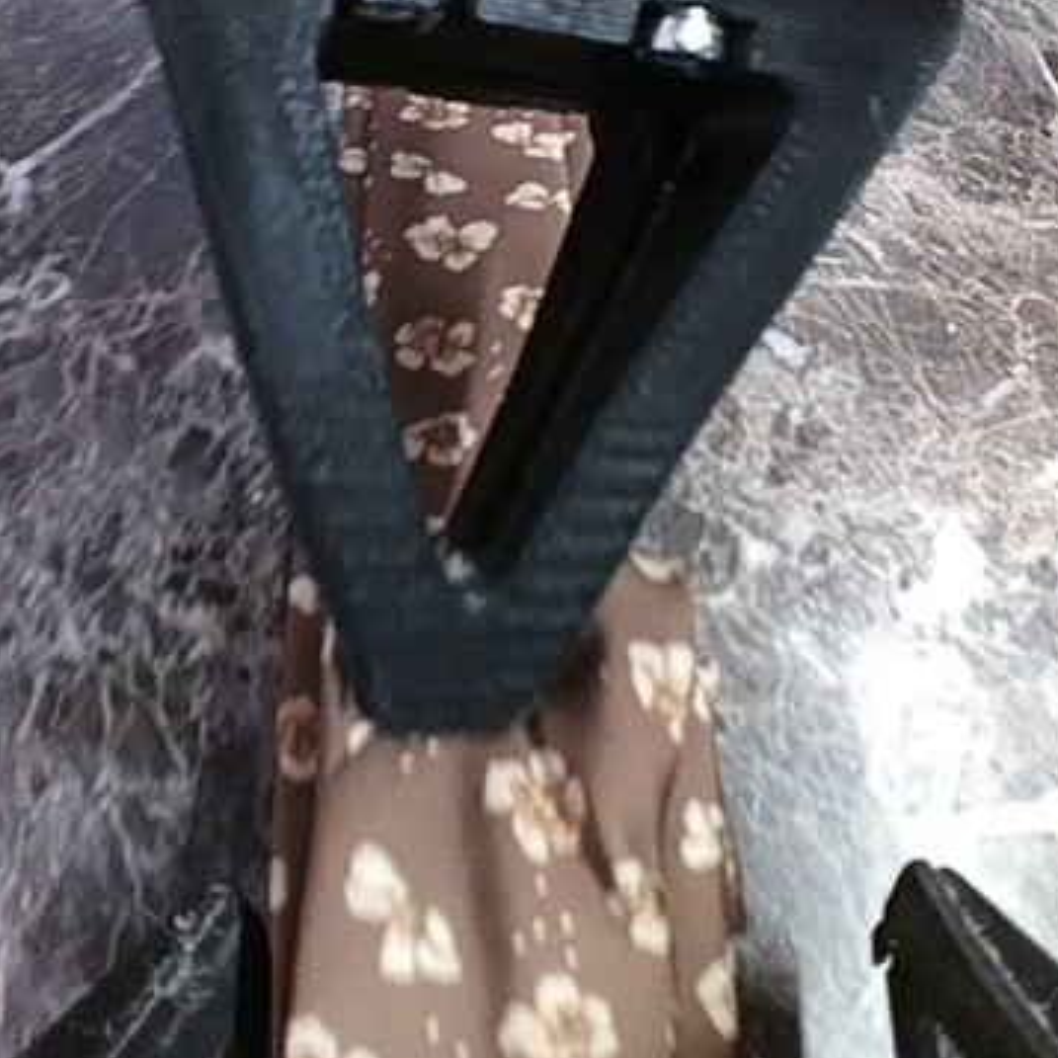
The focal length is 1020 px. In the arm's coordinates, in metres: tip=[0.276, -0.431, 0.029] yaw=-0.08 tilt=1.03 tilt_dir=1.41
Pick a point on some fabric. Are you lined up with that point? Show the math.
Fabric: pixel (526, 872)
Going straight down, the gripper lands at: (580, 937)
Gap right in the picture ≈ -0.006 m
Gap up in the picture ≈ 0.006 m
Picture right, in the arm's axes = (cos(yaw), sin(yaw)) = (cos(-0.08), sin(-0.08)) = (0.997, -0.080)
Picture up, in the arm's axes = (-sin(yaw), cos(yaw)) = (0.080, 0.997)
Move = gap right × picture right + gap up × picture up = -0.006 × (0.997, -0.080) + 0.006 × (0.080, 0.997) = (-0.006, 0.006) m
New position = tip + move = (0.276, -0.431) + (-0.006, 0.006) = (0.270, -0.425) m
Distance to move = √((-0.006)² + 0.006²) = 0.008 m
Lined up (within 0.02 m)? 0.008 < 0.02, so yes
